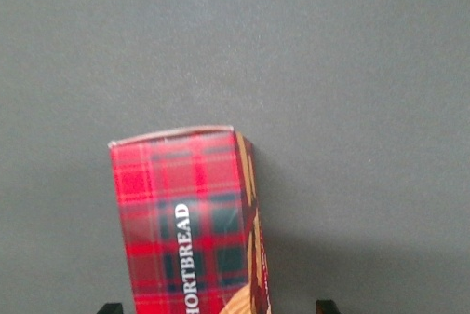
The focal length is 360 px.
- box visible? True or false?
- true
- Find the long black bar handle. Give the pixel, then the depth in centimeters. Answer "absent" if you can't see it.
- absent
